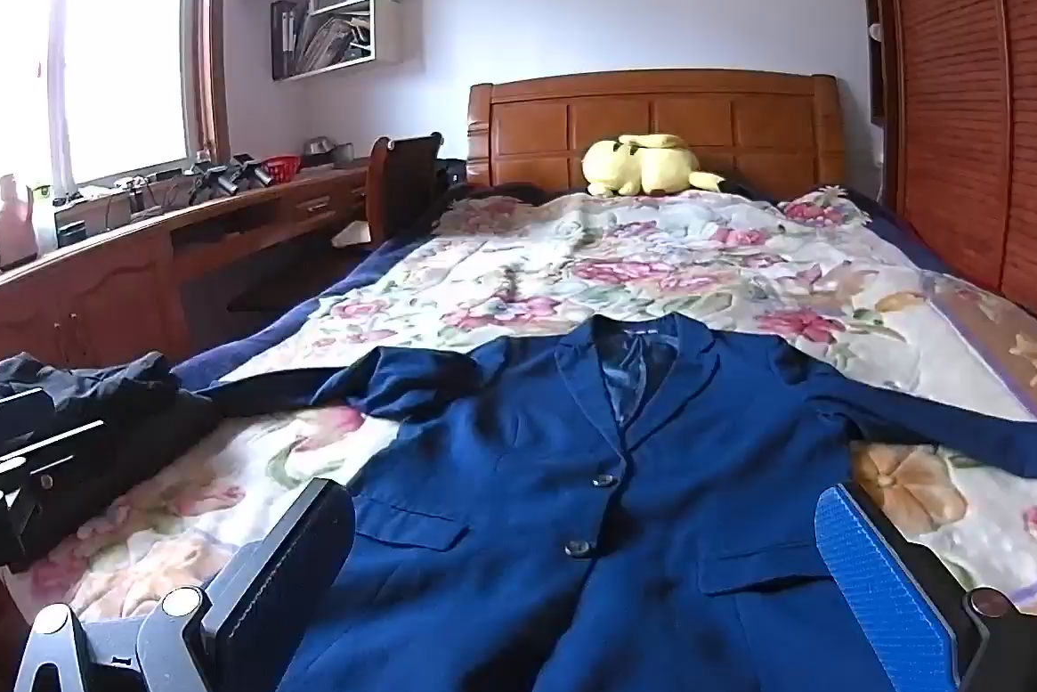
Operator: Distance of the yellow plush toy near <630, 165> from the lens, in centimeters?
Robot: 161.1 centimeters
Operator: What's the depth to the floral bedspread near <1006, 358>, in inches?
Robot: 20.2 inches
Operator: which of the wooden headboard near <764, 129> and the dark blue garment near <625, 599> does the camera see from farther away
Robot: The wooden headboard
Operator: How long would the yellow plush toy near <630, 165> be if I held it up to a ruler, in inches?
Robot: 13.5 inches
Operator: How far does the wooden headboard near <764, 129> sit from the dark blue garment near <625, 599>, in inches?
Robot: 67.1 inches
